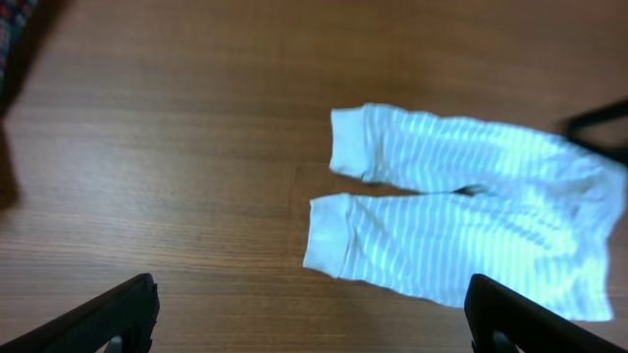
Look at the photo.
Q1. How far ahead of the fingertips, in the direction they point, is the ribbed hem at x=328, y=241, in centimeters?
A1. 16.2

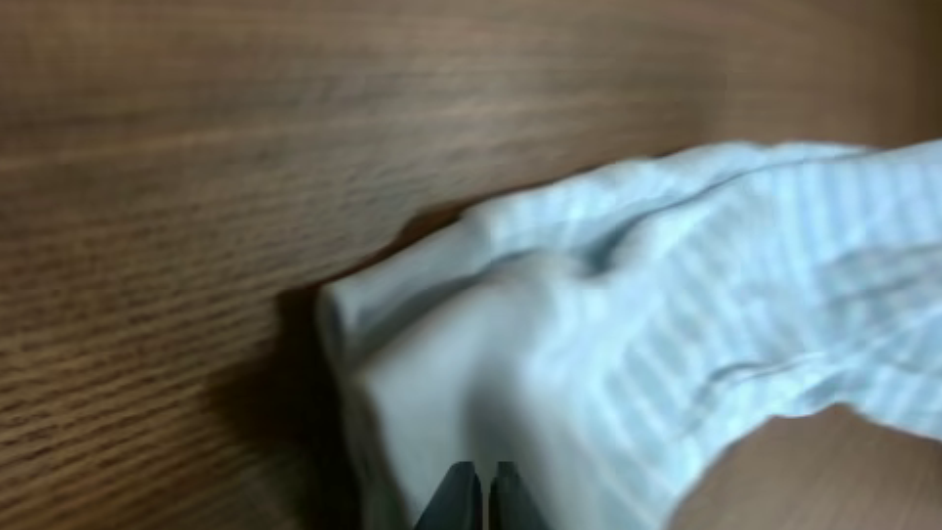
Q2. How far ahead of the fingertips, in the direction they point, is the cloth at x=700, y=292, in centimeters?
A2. 9.0

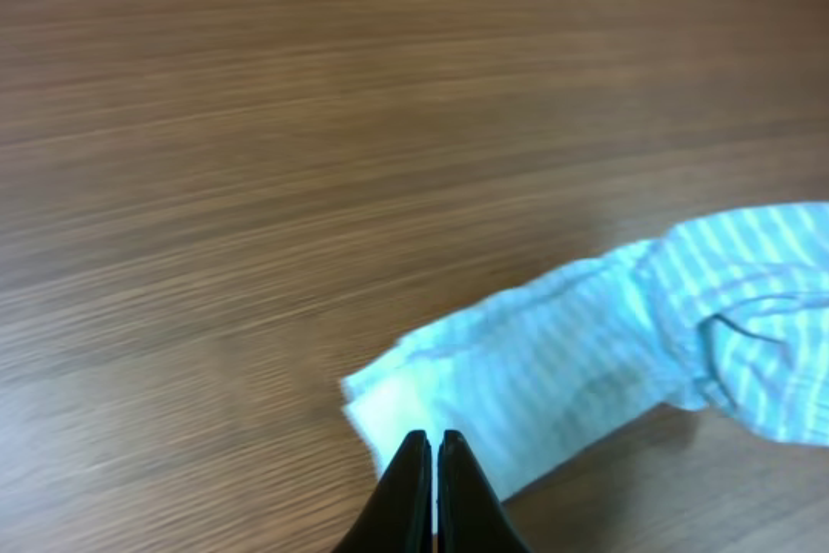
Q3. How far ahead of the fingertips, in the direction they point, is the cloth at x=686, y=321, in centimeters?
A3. 12.5

